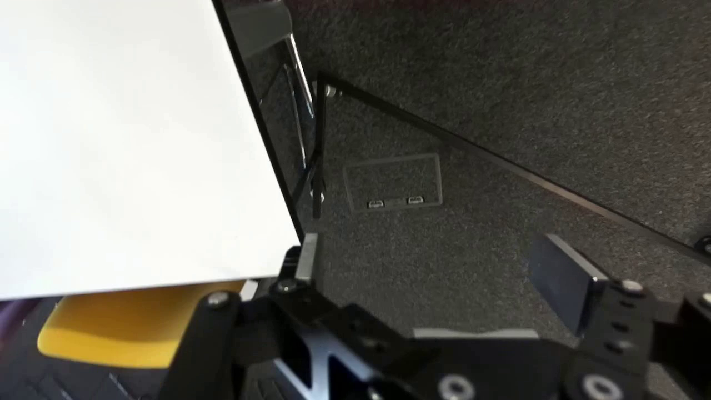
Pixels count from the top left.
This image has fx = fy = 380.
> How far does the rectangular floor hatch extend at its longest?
about 34.8cm
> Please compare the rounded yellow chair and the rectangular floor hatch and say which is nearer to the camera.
the rounded yellow chair
